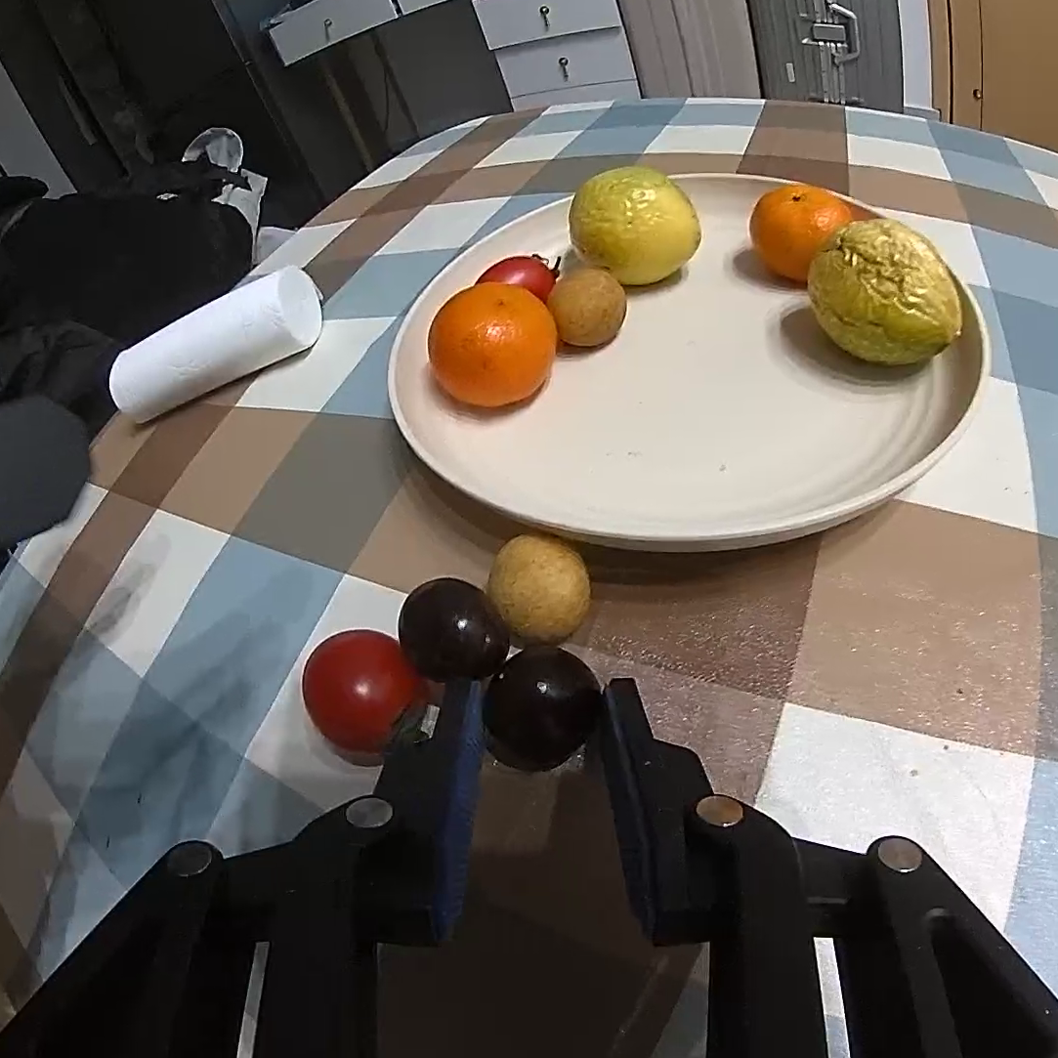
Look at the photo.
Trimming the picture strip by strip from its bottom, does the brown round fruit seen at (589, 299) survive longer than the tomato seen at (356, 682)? yes
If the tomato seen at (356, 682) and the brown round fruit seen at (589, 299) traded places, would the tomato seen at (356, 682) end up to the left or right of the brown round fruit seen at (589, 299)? right
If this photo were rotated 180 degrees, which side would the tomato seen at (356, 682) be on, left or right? right
